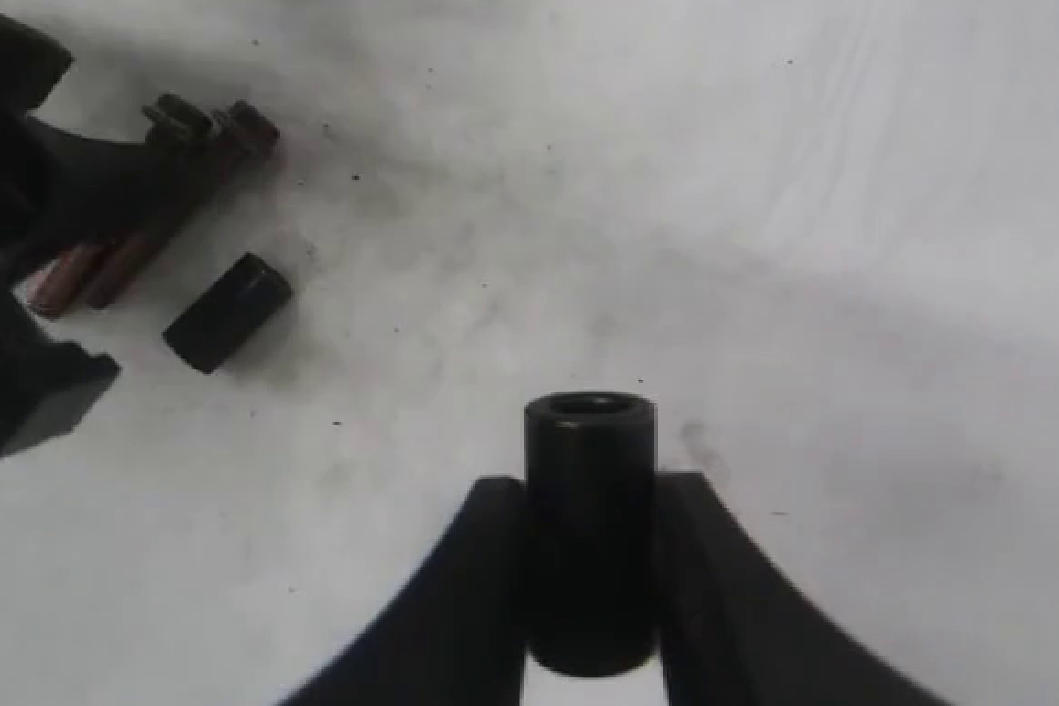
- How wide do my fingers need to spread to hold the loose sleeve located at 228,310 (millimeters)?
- 18 mm, roughly.
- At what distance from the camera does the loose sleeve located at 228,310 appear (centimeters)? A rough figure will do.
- 26 cm, roughly.
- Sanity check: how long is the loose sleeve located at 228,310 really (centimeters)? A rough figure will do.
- Around 4 cm long.
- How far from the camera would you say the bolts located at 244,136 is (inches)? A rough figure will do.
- Roughly 10 in from the viewpoint.
